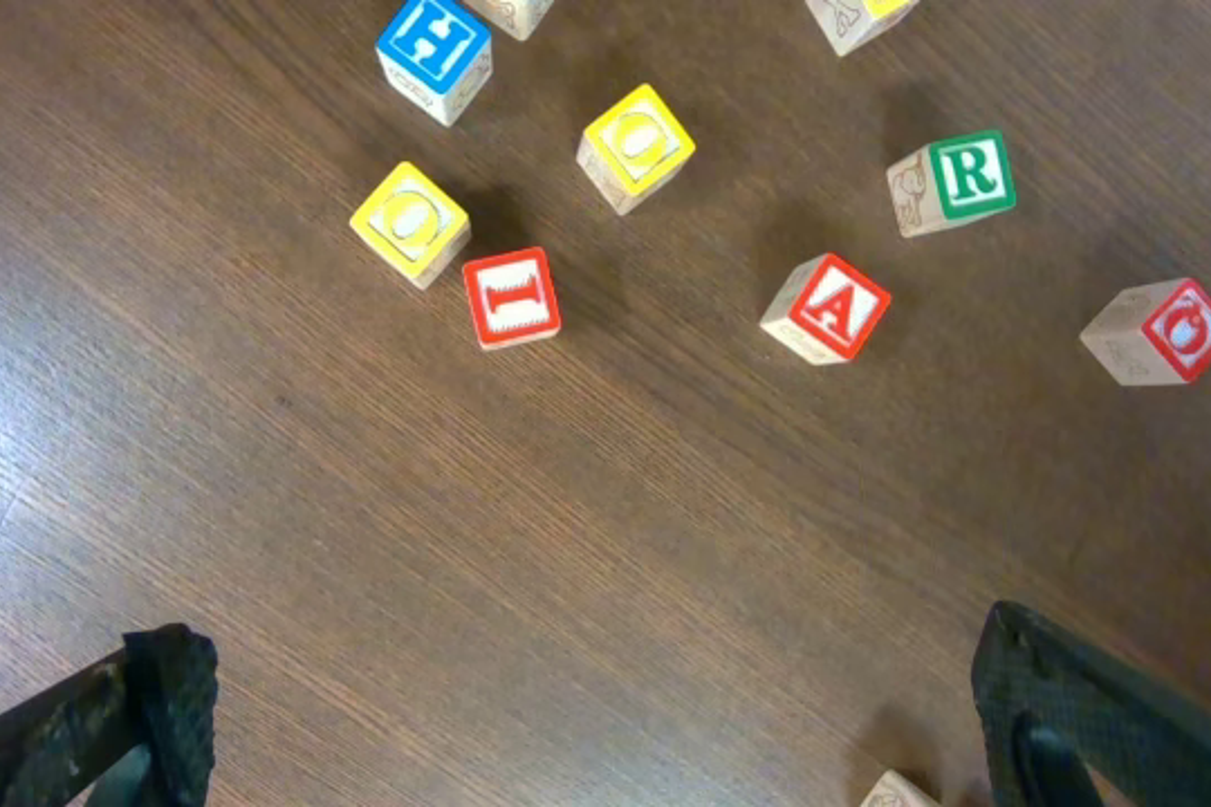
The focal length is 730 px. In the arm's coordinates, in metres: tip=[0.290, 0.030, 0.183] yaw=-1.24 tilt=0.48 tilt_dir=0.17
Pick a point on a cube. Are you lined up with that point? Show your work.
Cube: pixel (1162, 332)
Going straight down, the gripper lands at: (529, 500)
Gap right in the picture: about 0.242 m
Gap up in the picture: about 0.068 m
Picture right, in the arm's axes = (cos(yaw), sin(yaw)) = (cos(-1.24), sin(-1.24)) = (0.325, -0.946)
Picture up, in the arm's axes = (-sin(yaw), cos(yaw)) = (0.946, 0.325)
Move = gap right * picture right + gap up * picture up = 0.242 * (0.325, -0.946) + 0.068 * (0.946, 0.325) = (0.143, -0.207) m
Goal = tip + move = (0.290, 0.030) + (0.143, -0.207) = (0.433, -0.177) m
Distance to move = sqrt(0.143^2 + (-0.207)^2) = 0.252 m
Lined up (within 0.02 m)? 0.252 >= 0.02, so no
